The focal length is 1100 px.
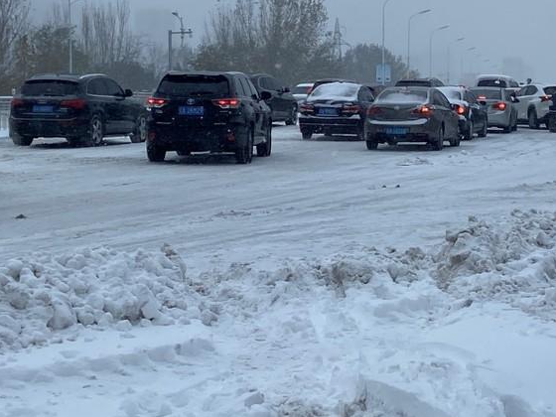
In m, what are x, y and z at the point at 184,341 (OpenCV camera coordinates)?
(-0.53, 0.76, 6.50)

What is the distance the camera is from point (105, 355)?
20.1 feet

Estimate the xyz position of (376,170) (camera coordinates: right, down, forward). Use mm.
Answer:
(1789, -689, 19959)

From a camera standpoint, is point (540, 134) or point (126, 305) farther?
point (540, 134)

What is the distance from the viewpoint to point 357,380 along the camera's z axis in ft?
18.4

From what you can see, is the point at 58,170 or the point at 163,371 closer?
the point at 163,371

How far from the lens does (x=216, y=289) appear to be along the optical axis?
7.95 m

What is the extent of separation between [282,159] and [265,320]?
51.7ft

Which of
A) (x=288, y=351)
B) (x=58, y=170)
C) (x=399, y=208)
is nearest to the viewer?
(x=288, y=351)

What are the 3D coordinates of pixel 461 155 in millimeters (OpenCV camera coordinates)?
(4072, -1171, 24301)

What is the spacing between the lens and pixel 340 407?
5.37 meters

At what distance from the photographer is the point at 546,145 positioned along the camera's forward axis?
29.2 m

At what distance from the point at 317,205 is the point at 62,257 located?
687cm

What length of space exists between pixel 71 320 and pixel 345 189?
10028 millimetres

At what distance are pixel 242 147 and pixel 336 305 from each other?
1394 centimetres

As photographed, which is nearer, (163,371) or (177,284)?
(163,371)

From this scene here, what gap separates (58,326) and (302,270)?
7.30 feet

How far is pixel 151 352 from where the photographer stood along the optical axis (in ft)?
20.7

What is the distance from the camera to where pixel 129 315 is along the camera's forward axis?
22.8 feet

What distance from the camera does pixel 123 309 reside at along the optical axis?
6941mm

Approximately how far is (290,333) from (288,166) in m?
14.1

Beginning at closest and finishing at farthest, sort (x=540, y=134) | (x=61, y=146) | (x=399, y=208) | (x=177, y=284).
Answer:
(x=177, y=284), (x=399, y=208), (x=61, y=146), (x=540, y=134)

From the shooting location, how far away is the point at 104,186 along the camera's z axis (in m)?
16.8
